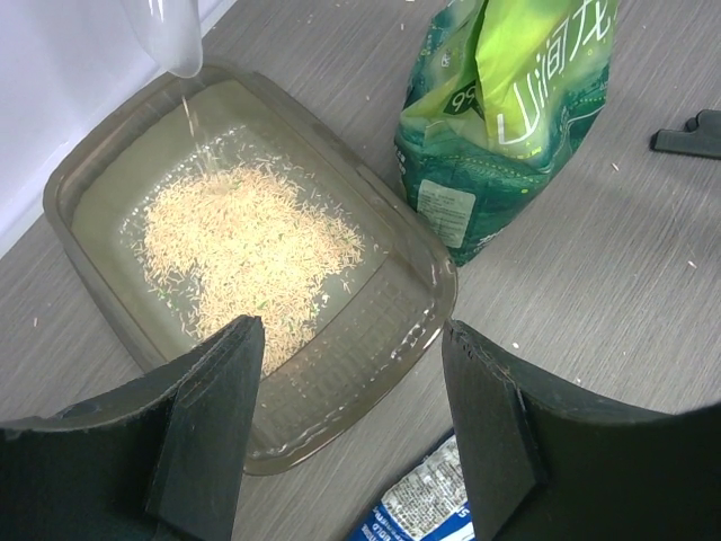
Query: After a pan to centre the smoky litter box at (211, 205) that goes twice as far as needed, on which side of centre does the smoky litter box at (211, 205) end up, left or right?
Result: Right.
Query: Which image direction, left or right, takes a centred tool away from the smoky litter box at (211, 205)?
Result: Right.
